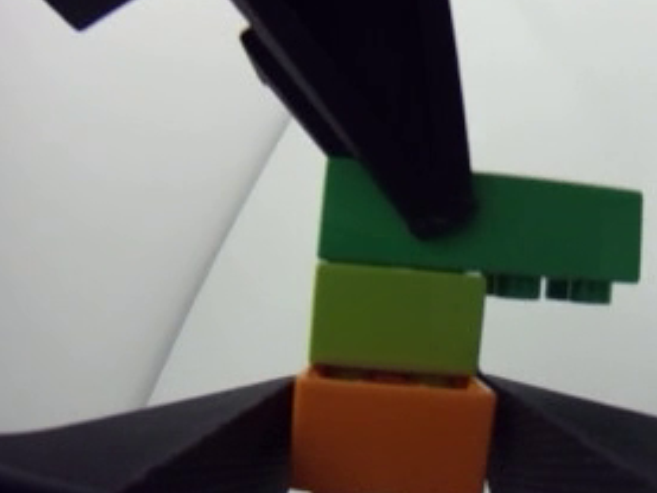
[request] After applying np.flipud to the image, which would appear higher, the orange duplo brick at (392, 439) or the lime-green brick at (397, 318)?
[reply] the orange duplo brick
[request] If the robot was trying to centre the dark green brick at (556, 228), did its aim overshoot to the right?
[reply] no
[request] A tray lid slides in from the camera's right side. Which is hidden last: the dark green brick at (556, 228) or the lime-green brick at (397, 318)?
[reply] the lime-green brick
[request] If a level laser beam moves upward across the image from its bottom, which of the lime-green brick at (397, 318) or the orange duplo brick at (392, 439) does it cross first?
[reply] the orange duplo brick
